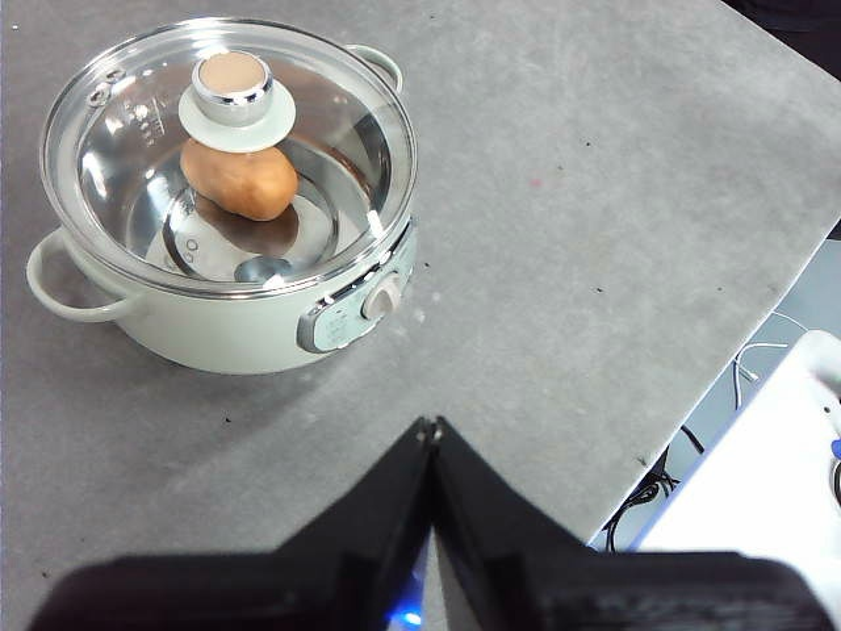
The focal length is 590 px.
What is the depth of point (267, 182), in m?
0.443
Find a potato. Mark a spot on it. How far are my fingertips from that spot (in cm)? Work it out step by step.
Where the fingertips would meet: at (429, 436), depth ≈ 13.3 cm
Potato: at (239, 179), depth ≈ 43.4 cm
Ahead = object depth - fingertip depth = 43.4 - 13.3 = 30.1 cm
Right of the fingertips ≈ -13.8 cm
Down from the fingertips ≈ -12.6 cm
Total distance = √(ahead² + right² + down²) = √(30.1² + (-13.8)² + (-12.6)²) = 35.4 cm
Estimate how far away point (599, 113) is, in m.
0.674
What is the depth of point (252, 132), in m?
0.376
